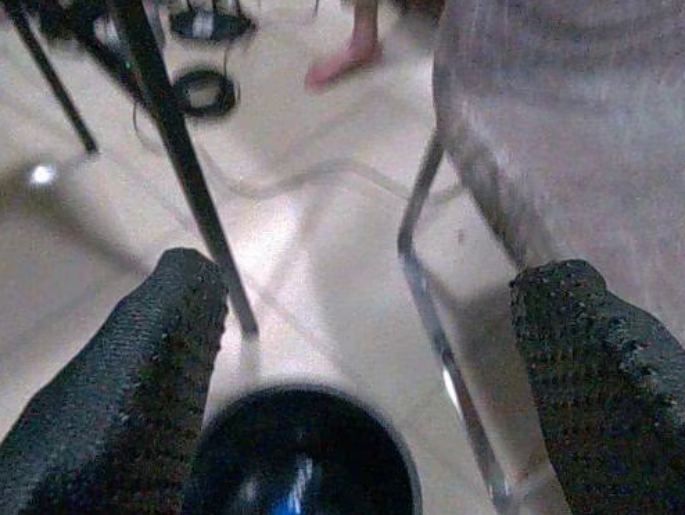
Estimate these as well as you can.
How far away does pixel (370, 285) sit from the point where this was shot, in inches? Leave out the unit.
38.2

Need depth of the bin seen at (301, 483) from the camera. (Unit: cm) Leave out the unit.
75.9

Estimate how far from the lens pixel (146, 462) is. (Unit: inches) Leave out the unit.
2.6

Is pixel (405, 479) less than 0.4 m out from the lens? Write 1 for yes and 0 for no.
0

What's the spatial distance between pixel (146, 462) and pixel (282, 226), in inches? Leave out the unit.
38.8

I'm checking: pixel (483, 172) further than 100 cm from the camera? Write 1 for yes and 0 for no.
0

